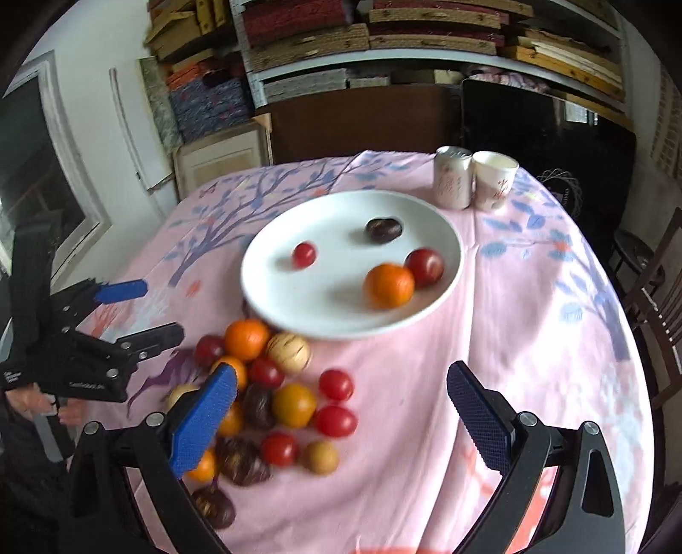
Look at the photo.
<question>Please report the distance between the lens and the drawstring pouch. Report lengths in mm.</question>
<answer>Not in view.</answer>
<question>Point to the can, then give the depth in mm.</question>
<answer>(x=454, y=183), 343mm</answer>
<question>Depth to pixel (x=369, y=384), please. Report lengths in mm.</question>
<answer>Roughly 217mm.</answer>
